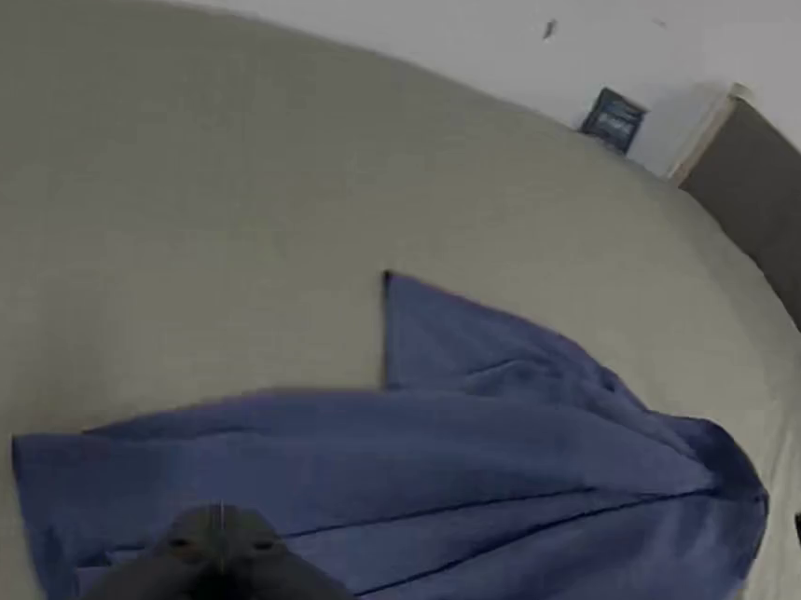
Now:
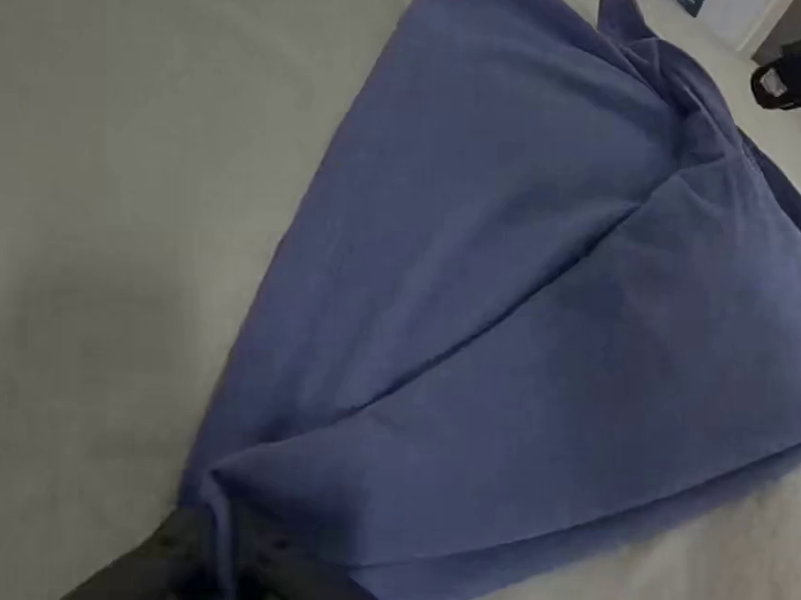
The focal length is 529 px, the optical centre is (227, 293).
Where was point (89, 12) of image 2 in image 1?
[76, 345]
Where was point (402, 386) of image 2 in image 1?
out of view
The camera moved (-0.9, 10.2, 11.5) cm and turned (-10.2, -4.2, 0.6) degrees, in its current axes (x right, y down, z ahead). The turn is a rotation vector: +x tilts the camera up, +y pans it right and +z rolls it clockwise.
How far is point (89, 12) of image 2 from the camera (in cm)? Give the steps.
Same point in image 1: (76, 345)
Lens distortion: too large to triangulate
Estimated depth ≈ 21.1 cm
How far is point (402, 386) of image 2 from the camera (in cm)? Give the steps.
Same point in image 1: out of view, so can't triangulate
Estimated depth ≈ 14.9 cm
